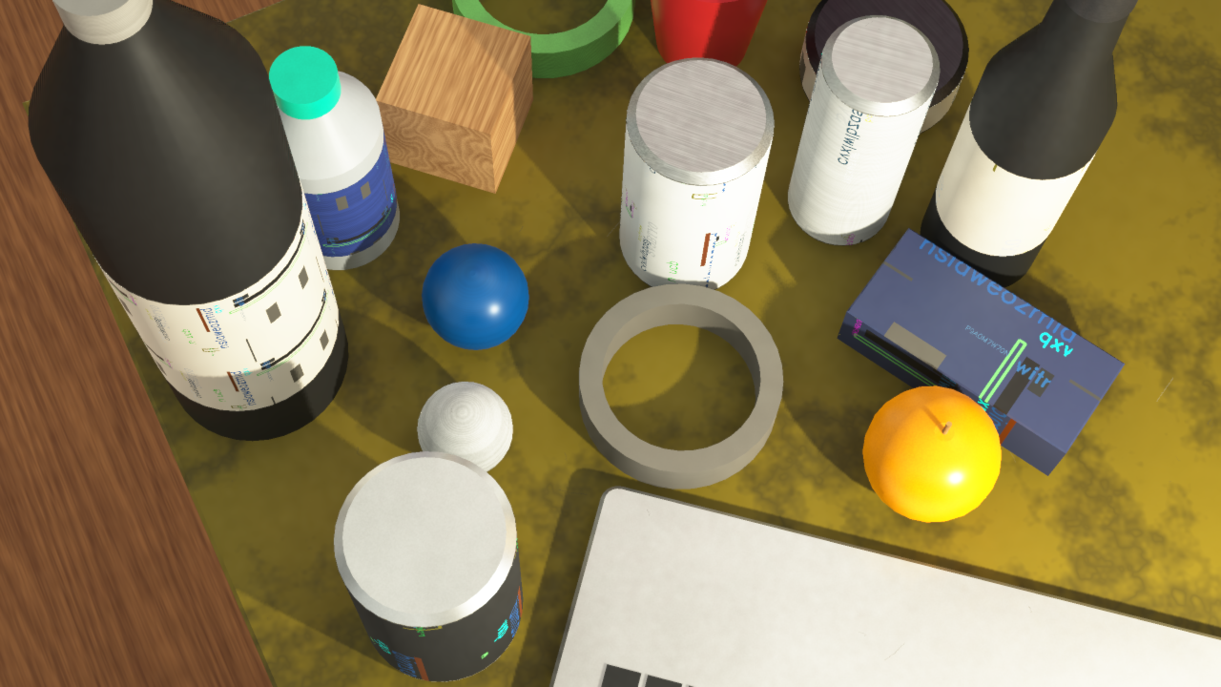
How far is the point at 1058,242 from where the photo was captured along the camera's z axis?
2.812ft

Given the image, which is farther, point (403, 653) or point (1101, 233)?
point (1101, 233)

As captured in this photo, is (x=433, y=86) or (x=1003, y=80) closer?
(x=1003, y=80)

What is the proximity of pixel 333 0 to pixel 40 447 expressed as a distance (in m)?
0.822

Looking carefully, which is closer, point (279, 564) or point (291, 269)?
point (291, 269)

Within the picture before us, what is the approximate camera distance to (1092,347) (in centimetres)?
79.7

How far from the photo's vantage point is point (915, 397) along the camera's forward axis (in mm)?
766

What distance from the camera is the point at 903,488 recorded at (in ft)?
2.479

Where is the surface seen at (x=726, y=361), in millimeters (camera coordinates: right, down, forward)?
(57, 9, 826)

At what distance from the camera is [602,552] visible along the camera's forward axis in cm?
77.3

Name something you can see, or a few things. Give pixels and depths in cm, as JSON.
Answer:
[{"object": "block", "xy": [456, 97], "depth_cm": 81.4}]

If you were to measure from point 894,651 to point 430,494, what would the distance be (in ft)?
0.756

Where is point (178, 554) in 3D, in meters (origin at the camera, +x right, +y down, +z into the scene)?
(-0.397, 0.195, 1.535)

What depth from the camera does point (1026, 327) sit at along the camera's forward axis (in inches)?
31.52

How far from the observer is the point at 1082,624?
30.10 inches

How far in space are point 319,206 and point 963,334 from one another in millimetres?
312

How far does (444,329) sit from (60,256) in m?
0.982

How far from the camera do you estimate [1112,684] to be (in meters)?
0.754
